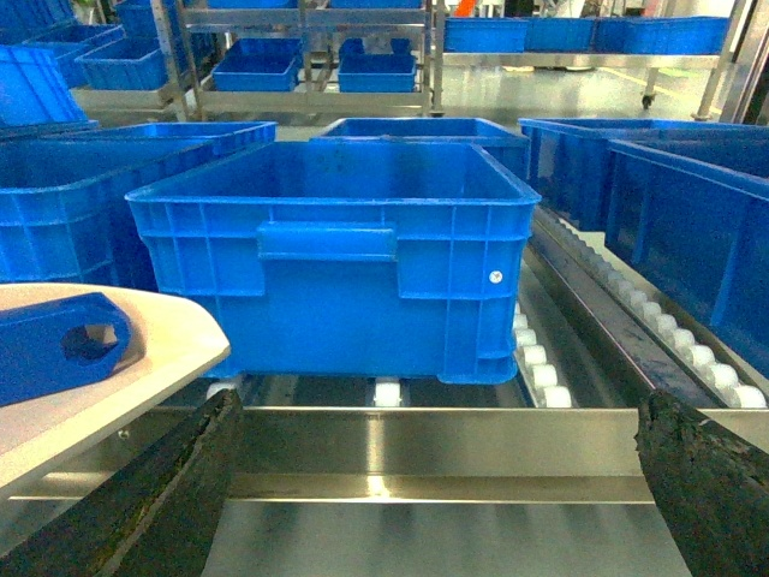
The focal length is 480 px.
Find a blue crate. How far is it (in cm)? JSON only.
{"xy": [338, 257], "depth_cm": 35.8}
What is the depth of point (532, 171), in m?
1.069
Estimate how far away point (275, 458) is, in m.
0.380
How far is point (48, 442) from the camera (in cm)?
20.6
